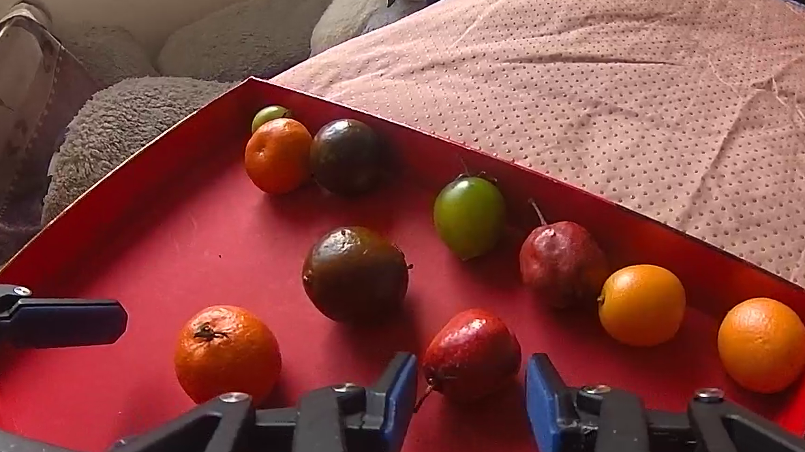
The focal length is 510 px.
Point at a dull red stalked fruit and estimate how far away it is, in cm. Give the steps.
Location: (562, 263)
Opposite edges: (522, 244), (602, 286)
Size in pixels = √((602 − 522)² + (286 − 244)²) = 90 px
Actual size ≈ 3.5 cm
Distance from the camera = focal length × actual size ÷ size in pixels = 510 × 3.5 ÷ 90 = 19.8 cm
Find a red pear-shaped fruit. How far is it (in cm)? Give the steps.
Location: (471, 354)
Opposite edges: (442, 395), (504, 322)
Size in pixels = √((504 − 442)² + (395 − 322)²) = 96 px
Actual size ≈ 2.8 cm
Distance from the camera = focal length × actual size ÷ size in pixels = 510 × 2.8 ÷ 96 = 14.9 cm
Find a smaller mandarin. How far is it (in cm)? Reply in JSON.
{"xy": [279, 155], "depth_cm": 24.1}
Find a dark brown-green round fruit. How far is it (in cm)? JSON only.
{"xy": [355, 273], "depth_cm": 18.3}
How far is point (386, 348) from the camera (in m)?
0.195
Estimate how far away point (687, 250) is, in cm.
18.8
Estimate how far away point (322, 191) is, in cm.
25.7
